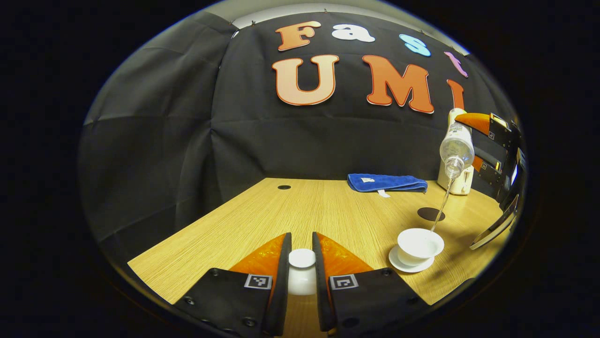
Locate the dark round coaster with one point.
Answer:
(431, 214)

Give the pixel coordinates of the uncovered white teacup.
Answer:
[419,244]

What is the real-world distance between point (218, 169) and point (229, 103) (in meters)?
0.380

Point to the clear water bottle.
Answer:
[456,143]

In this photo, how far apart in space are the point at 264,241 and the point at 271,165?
0.513 meters

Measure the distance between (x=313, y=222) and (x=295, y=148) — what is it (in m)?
0.438

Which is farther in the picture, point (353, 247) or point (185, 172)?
point (185, 172)

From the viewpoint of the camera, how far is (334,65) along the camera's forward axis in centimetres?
52.5

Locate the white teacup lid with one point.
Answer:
[302,269]

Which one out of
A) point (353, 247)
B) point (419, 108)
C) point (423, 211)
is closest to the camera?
point (353, 247)

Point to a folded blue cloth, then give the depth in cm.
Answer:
(386, 183), 57.1 cm

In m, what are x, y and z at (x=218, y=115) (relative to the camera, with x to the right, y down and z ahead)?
(-0.401, -0.314, 0.614)

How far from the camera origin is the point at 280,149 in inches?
27.69

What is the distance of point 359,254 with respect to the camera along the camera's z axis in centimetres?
22.5

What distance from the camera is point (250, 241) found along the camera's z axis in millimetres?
261

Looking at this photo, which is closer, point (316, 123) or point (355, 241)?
point (355, 241)

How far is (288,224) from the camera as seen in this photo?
347 millimetres

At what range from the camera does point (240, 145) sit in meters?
0.689

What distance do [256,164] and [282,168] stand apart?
0.137 metres

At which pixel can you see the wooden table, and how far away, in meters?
(262, 220), 0.356 meters

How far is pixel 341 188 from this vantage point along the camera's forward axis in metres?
0.638

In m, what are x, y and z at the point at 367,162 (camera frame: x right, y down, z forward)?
(0.319, -0.052, 0.659)

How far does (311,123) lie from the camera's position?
0.646 metres
